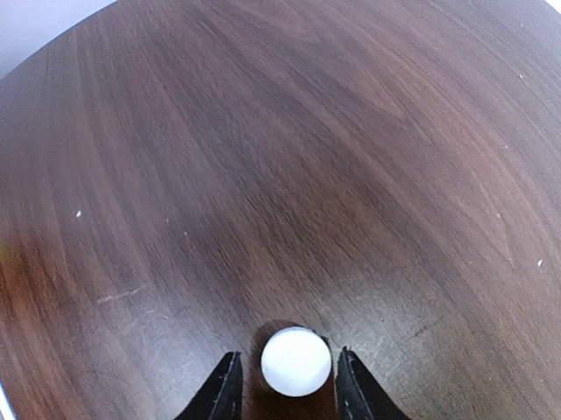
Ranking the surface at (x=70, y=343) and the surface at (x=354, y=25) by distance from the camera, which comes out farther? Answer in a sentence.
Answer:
As for the surface at (x=70, y=343) and the surface at (x=354, y=25), the farther away is the surface at (x=354, y=25).
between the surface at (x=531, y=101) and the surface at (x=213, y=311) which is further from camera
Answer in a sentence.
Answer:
Comparing the surface at (x=531, y=101) with the surface at (x=213, y=311), the object at greater depth is the surface at (x=531, y=101).
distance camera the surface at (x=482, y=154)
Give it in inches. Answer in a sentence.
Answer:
From where the picture was taken, the surface at (x=482, y=154) is about 5.6 in away.
